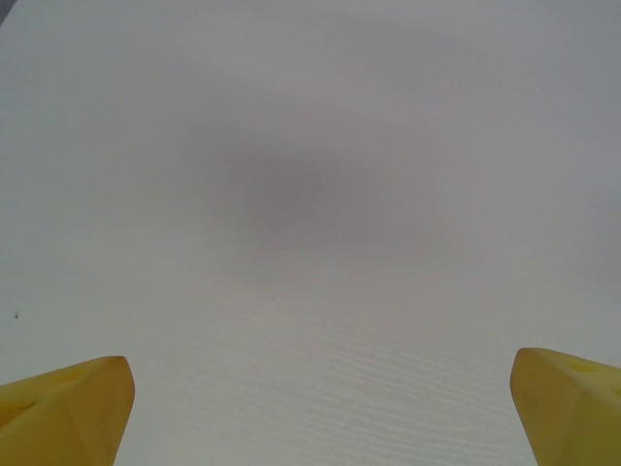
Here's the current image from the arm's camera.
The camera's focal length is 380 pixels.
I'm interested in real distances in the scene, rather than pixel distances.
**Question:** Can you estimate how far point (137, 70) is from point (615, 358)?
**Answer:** 38.8 centimetres

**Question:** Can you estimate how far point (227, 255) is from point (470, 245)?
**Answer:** 16.6 centimetres

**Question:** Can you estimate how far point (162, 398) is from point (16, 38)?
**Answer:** 26.5 centimetres

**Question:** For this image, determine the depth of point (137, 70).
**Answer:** 26.9 centimetres

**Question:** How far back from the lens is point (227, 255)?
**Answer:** 24.3 centimetres

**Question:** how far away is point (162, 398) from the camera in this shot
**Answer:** 21.7 centimetres

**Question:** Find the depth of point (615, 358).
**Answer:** 25.7 centimetres

